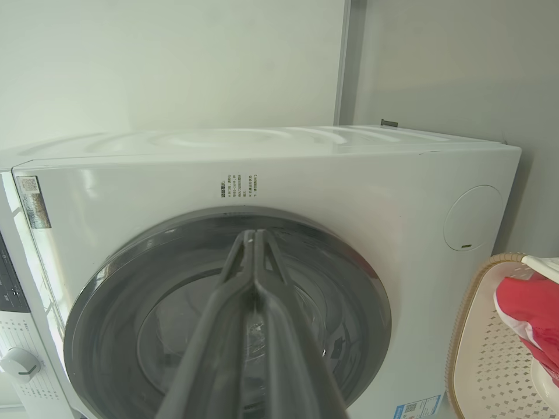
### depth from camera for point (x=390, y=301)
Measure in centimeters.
49.1

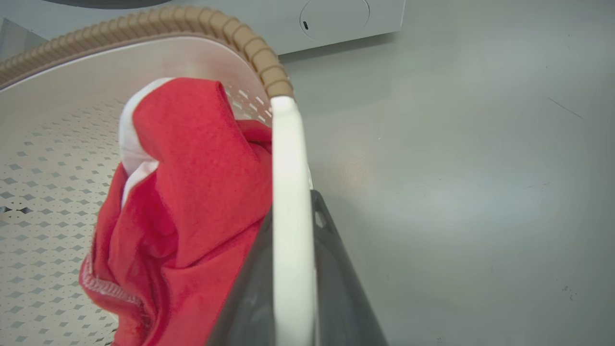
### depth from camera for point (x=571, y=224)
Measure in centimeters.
22.2

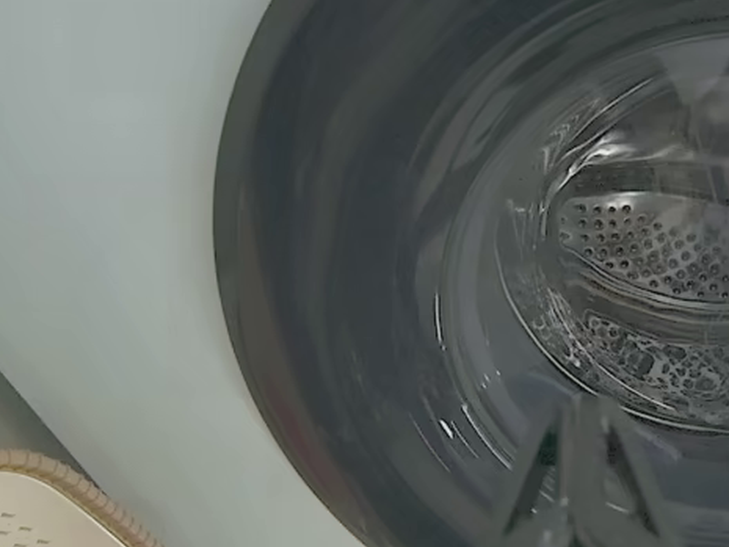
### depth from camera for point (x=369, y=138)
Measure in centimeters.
34.8

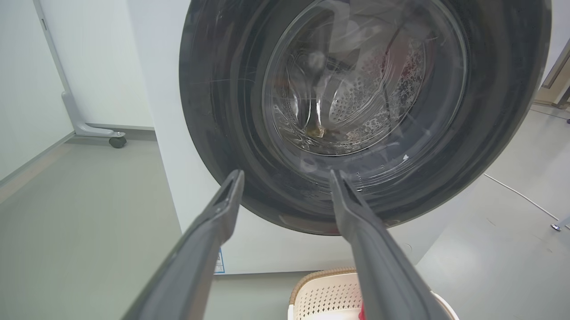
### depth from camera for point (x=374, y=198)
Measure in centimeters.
40.2

